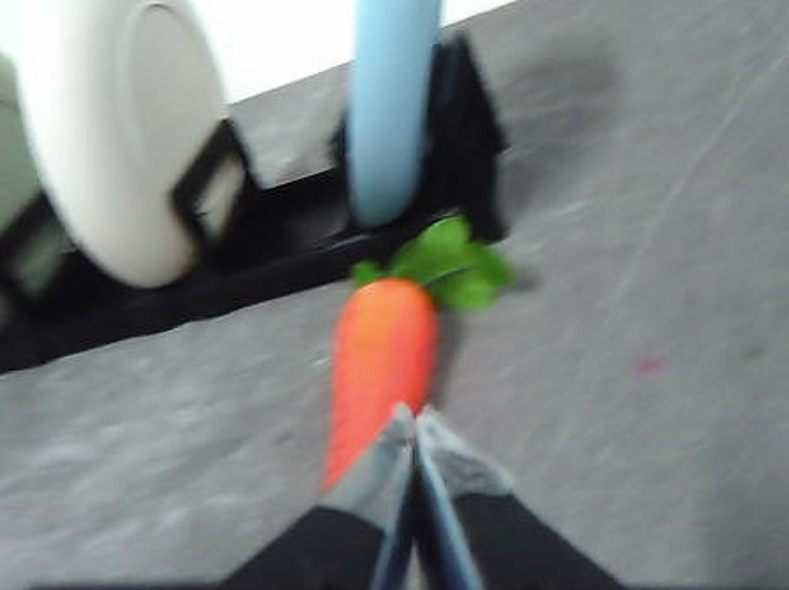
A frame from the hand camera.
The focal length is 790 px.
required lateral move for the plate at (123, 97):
Left
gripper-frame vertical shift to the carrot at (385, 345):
68 mm down
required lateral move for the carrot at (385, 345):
Left
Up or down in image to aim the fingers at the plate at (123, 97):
Up
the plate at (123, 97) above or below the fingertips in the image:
Above
